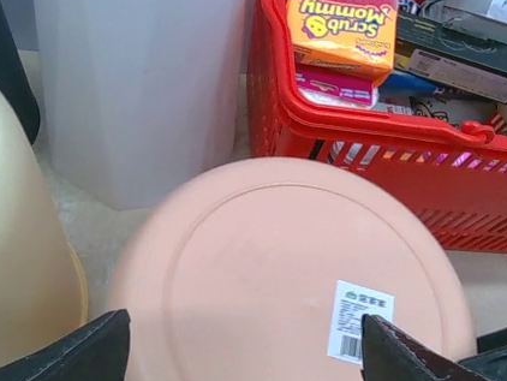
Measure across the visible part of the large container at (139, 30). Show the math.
Real span ≈ 17.3 cm
Opposite edges: (43, 80), (237, 80)
Apparent span = 237 − 43 = 194 px
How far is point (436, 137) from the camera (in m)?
0.337
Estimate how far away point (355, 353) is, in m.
0.223
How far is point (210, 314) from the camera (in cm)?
21.7
